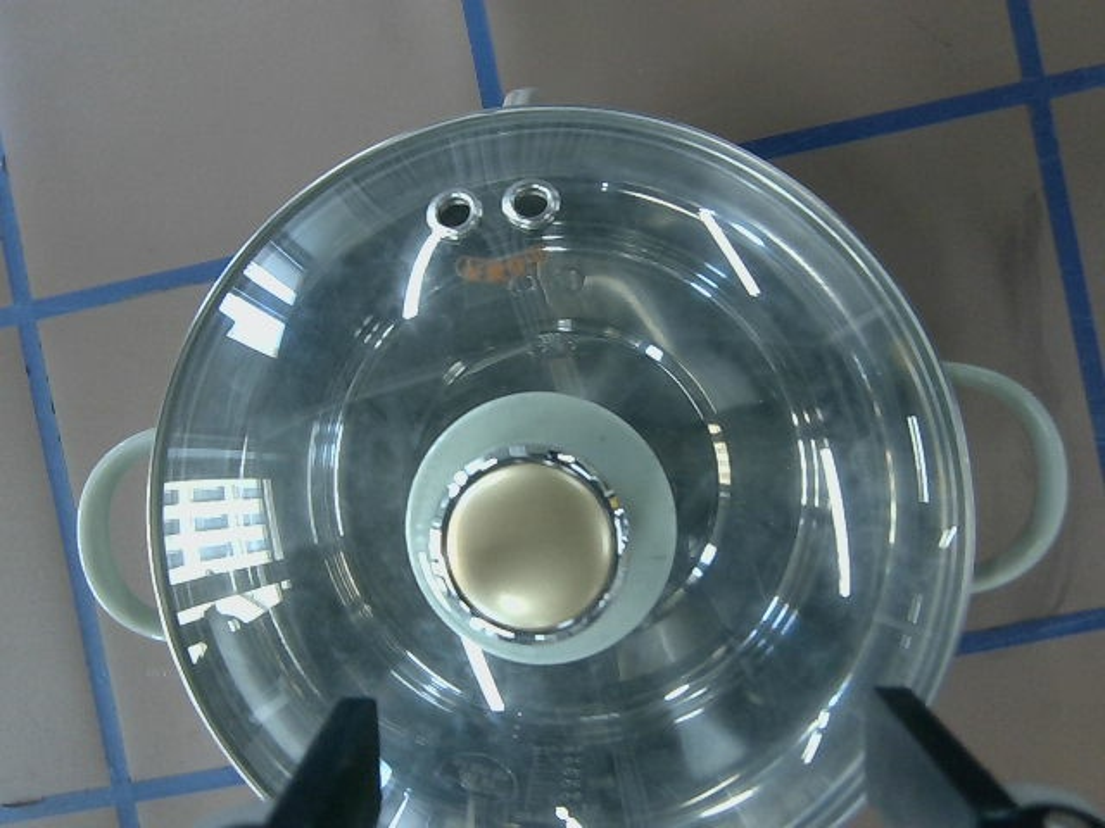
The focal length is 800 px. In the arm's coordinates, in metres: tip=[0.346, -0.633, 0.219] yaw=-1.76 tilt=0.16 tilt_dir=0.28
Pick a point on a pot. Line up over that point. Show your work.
Pot: pixel (558, 444)
Where the gripper would land: (617, 659)
Error right in the picture ≈ -0.013 m
Error up in the picture ≈ 0.053 m
Picture right, in the arm's axes = (cos(yaw), sin(yaw)) = (cos(-1.76), sin(-1.76)) = (-0.188, -0.982)
Picture up, in the arm's axes = (-sin(yaw), cos(yaw)) = (0.982, -0.188)
Move = error right · picture right + error up · picture up = -0.013 · (-0.188, -0.982) + 0.053 · (0.982, -0.188) = (0.054, 0.003) m
Goal = tip + move = (0.346, -0.633) + (0.054, 0.003) = (0.400, -0.630) m
Length of the move = √(0.054² + 0.003²) = 0.054 m
Lined up before moving (within 0.02 m)? 0.054 ≥ 0.02, so no
